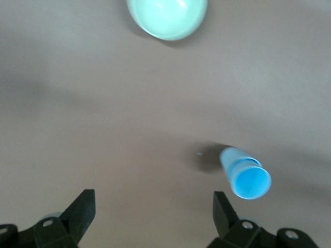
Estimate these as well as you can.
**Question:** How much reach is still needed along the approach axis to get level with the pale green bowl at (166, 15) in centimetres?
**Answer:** That'd be 25.7 centimeters.

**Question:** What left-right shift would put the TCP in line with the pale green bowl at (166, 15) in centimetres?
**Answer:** Roughly 0.9 centimeters right for the pale green bowl at (166, 15).

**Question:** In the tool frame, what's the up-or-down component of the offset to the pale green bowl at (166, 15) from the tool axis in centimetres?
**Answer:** It's 26.1 centimeters up.

